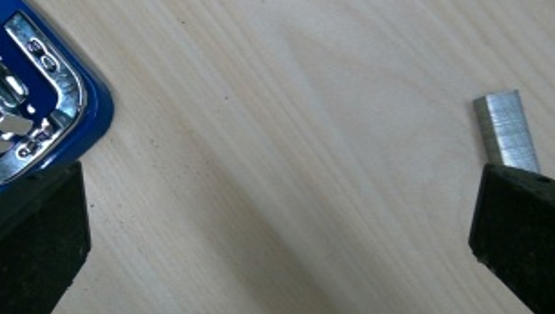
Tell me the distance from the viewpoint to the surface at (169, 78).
150 millimetres
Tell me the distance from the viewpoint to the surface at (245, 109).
151 millimetres
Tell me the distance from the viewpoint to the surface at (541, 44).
159 millimetres
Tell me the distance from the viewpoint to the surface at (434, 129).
154 millimetres
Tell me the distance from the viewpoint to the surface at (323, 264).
148 millimetres
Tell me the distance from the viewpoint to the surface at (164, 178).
147 millimetres
